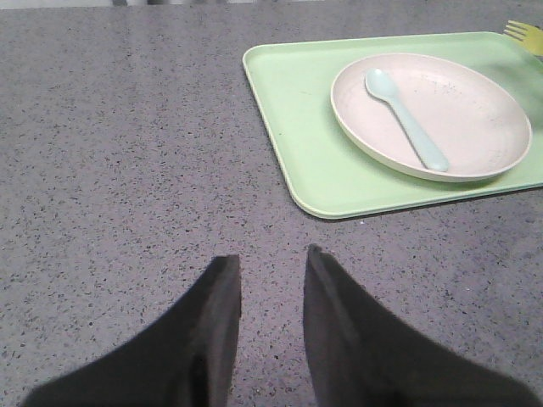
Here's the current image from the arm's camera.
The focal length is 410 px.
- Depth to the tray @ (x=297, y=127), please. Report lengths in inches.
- I'd estimate 16.7 in.
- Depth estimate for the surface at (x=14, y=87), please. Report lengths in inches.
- I'd estimate 17.2 in.
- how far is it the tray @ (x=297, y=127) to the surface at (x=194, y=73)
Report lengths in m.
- Around 0.145 m, point to point.
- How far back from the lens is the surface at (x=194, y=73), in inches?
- Its depth is about 18.9 in.
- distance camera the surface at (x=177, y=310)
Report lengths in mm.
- Approximately 85 mm.
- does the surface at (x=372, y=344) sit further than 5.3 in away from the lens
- no
